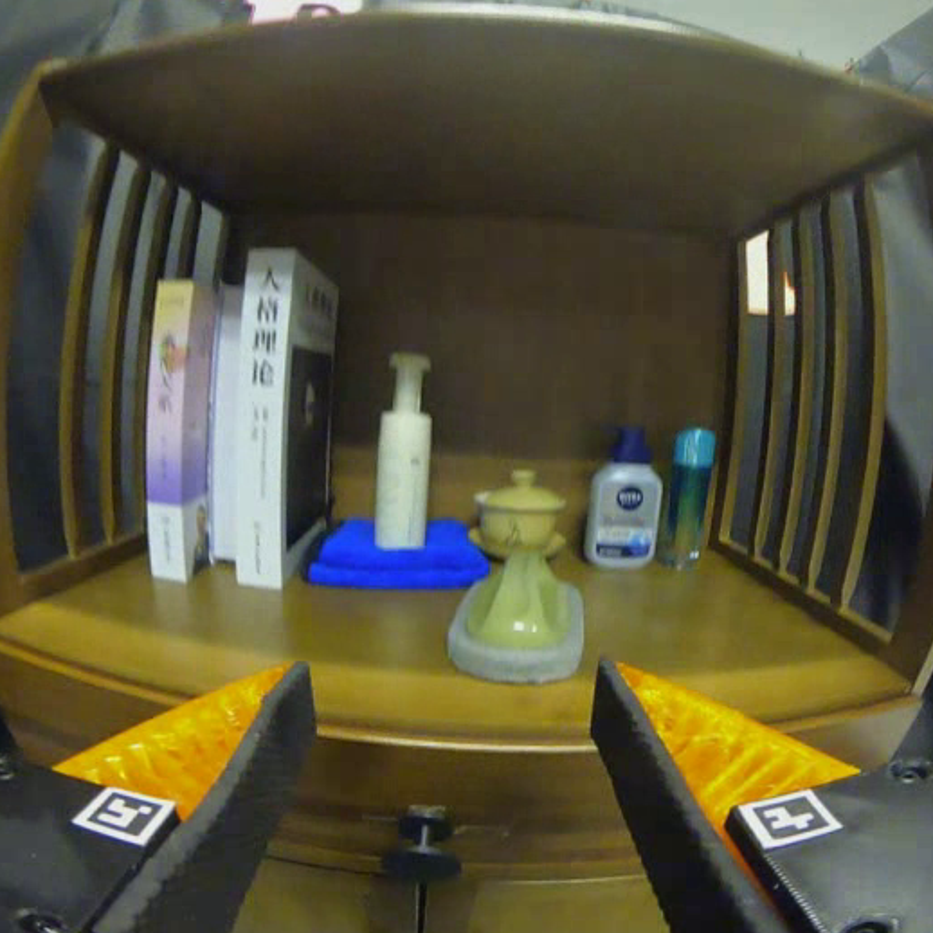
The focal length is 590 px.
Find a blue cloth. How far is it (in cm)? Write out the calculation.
Location: (355, 562)
Edge pixels: (317, 553), (481, 553)
Size in the image = 481 - 317 = 164 px
Physical size ≈ 12.0 cm
Depth = focal length * physical size / size in the image = 590 * 12.0 / 164 = 43.2 cm
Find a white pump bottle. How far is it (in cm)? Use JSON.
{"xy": [404, 436], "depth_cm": 47.8}
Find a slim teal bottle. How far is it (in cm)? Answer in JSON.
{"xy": [692, 449], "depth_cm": 48.5}
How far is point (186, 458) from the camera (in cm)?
37.8
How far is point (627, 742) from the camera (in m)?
0.11
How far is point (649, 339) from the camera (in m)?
0.58
